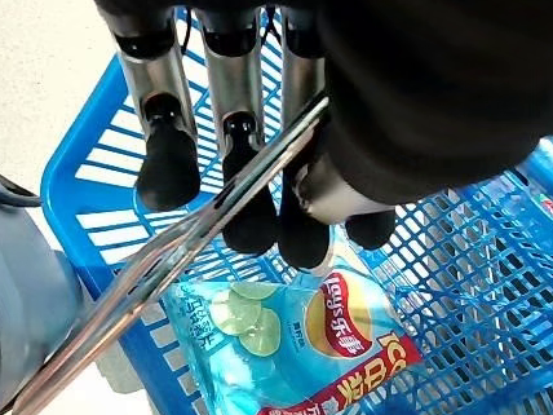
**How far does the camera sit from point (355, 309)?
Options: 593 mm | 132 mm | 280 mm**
280 mm

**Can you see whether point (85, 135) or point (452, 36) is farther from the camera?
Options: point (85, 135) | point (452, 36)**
point (85, 135)

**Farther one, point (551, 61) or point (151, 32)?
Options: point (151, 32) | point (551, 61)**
point (151, 32)

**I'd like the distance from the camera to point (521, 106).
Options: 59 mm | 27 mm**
59 mm

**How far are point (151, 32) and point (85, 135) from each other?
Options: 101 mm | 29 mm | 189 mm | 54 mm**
189 mm

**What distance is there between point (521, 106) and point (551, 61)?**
8 mm

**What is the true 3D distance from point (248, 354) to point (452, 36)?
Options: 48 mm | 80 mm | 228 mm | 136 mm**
228 mm

